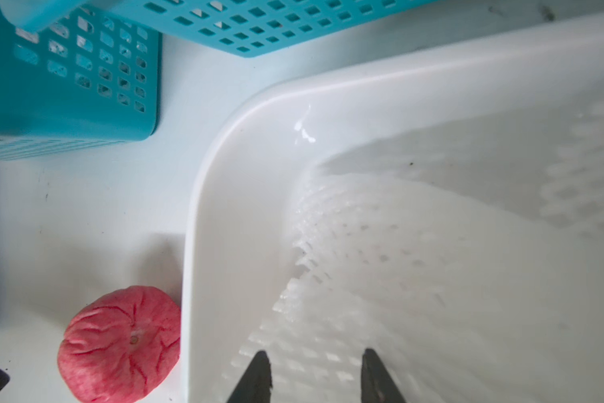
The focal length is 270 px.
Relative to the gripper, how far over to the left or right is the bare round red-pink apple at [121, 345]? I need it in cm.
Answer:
For the fingers to line up with the bare round red-pink apple at [121, 345], the hand should shift 12.4 cm to the left.
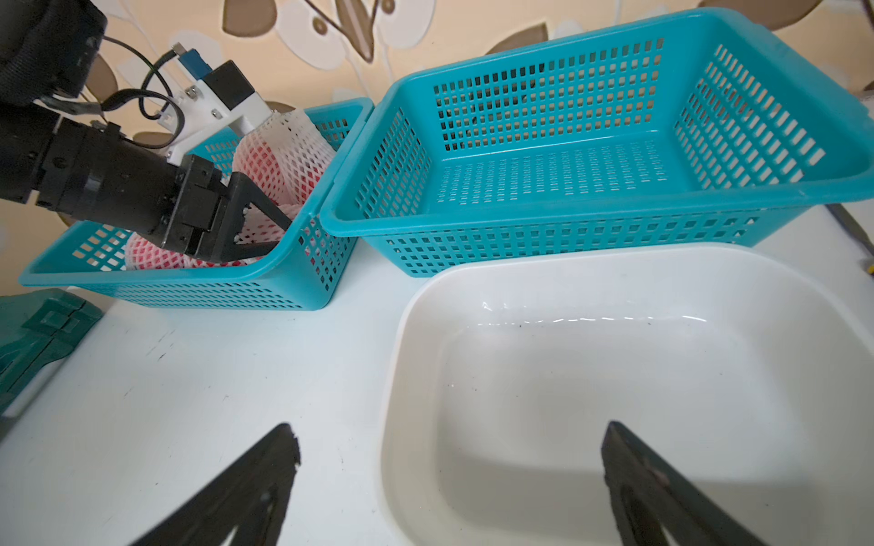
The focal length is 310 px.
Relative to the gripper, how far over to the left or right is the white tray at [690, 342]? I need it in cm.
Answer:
For the fingers to line up with the white tray at [690, 342], the hand should shift 17.4 cm to the right.
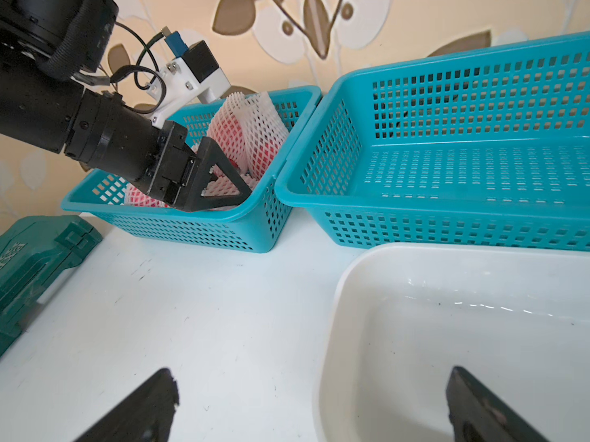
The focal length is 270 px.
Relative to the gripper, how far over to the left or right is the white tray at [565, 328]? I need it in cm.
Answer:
For the fingers to line up with the white tray at [565, 328], the hand should shift 20.3 cm to the right.
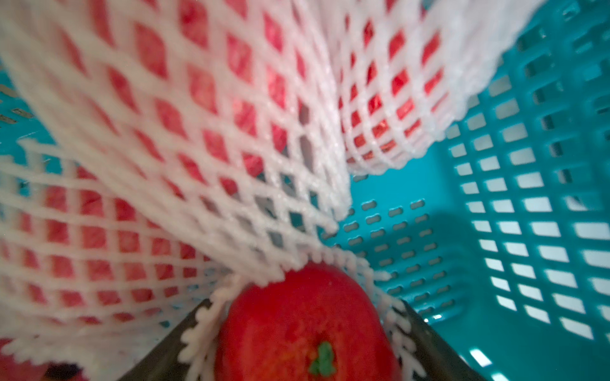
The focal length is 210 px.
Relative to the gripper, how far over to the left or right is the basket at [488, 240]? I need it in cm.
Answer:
For the fingers to line up with the basket at [488, 240], the hand should shift 10.6 cm to the right.
